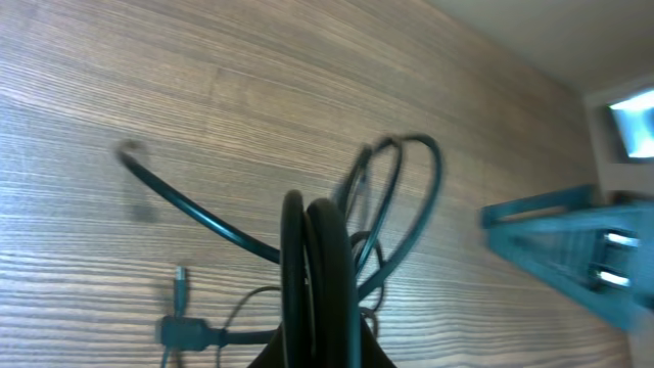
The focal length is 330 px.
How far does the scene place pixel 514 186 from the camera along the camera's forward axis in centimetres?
63.2

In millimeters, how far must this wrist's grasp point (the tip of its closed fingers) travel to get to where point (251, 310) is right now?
276

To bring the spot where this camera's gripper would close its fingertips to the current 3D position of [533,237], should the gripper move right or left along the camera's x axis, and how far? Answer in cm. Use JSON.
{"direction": "right", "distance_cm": 12.6}

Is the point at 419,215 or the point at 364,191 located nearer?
the point at 364,191

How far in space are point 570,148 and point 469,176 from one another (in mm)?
406

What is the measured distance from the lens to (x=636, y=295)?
0.167 m

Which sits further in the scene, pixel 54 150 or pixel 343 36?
pixel 343 36

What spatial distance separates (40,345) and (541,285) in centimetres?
71.8

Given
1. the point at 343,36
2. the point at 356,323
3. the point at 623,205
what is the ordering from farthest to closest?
1. the point at 343,36
2. the point at 623,205
3. the point at 356,323

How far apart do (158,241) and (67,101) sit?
151 mm

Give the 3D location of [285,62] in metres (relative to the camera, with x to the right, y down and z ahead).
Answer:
(-0.055, -0.158, 0.428)

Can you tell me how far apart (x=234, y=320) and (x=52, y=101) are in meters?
0.263

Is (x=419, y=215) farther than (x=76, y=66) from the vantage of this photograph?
Yes

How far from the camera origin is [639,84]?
2.615 feet

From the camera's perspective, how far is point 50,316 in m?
0.263

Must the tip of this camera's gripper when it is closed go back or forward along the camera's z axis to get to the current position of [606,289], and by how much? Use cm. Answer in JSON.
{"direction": "forward", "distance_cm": 8.0}

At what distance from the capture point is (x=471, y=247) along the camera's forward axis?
0.535 m

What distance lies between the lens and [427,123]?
54.4 centimetres

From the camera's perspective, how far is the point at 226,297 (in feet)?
1.090

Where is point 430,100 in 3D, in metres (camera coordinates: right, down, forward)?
(0.174, -0.143, 0.560)

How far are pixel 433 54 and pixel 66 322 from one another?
62.2 centimetres

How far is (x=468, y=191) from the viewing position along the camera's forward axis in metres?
0.560

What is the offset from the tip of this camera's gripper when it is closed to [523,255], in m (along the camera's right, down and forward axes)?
(0.119, 0.009, 0.103)

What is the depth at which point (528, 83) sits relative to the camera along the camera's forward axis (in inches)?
29.46

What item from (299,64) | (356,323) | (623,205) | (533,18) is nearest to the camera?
(356,323)

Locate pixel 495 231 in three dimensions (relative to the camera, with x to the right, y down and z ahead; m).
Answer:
(0.104, 0.029, 0.205)

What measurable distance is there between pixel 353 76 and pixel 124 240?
35.6 centimetres
